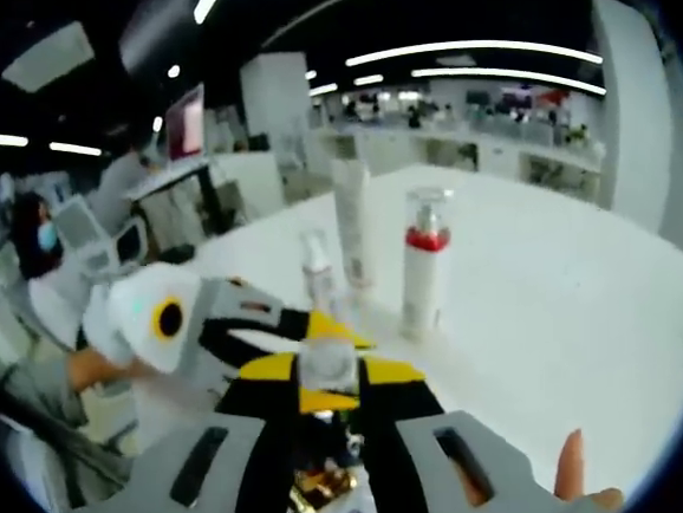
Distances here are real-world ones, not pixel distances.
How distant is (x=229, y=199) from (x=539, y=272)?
6.525ft

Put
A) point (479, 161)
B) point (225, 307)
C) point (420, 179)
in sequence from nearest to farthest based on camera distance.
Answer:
point (225, 307), point (420, 179), point (479, 161)

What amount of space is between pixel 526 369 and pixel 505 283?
159 mm

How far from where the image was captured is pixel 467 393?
203mm

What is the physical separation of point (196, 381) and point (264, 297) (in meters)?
0.086

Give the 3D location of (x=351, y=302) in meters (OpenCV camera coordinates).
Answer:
(0.014, 0.063, 0.347)

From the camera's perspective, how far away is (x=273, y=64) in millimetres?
3462

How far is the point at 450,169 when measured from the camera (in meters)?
0.941

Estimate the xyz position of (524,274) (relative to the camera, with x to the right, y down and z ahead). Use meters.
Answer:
(0.303, 0.033, 0.336)

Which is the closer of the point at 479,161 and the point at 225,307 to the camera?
the point at 225,307

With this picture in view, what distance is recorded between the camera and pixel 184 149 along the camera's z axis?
2.189ft

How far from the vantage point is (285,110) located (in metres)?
3.898

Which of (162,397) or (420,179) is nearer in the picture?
(162,397)

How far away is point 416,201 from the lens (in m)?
0.208

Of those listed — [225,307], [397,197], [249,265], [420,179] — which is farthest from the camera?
[420,179]

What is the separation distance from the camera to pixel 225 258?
0.494 metres

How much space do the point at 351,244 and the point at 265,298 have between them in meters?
0.140

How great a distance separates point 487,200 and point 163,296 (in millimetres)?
743

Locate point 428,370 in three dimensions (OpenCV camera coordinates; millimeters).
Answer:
(92, 121, 236)

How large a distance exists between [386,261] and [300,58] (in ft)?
16.807

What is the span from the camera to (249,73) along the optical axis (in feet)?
11.546

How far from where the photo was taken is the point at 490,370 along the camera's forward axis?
21.7 cm

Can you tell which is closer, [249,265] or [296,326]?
[296,326]
